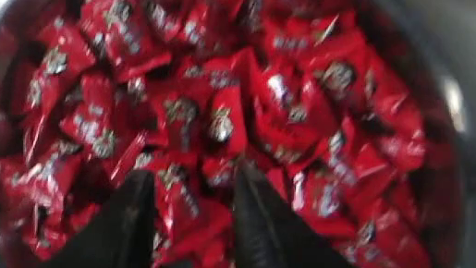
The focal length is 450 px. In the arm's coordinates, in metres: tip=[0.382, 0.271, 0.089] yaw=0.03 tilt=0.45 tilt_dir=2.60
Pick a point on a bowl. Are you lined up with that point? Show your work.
Bowl: at (450, 191)
Where the gripper would land: (264, 134)
Error right in the picture ≈ 0.070 m
Error up in the picture ≈ -0.011 m
Picture right, in the arm's axes = (cos(yaw), sin(yaw)) = (cos(0.03), sin(0.03)) = (1.000, 0.030)
Picture up, in the arm's axes = (-sin(yaw), cos(yaw)) = (-0.030, 1.000)
Move = error right × picture right + error up × picture up = 0.070 × (1.000, 0.030) + (-0.011) × (-0.030, 1.000) = (0.070, -0.009) m
New position = tip + move = (0.382, 0.271) + (0.070, -0.009) = (0.452, 0.262) m
Distance to move = √(0.070² + (-0.009)²) = 0.071 m
Lined up (within 0.02 m)? 0.071 ≥ 0.02, so no
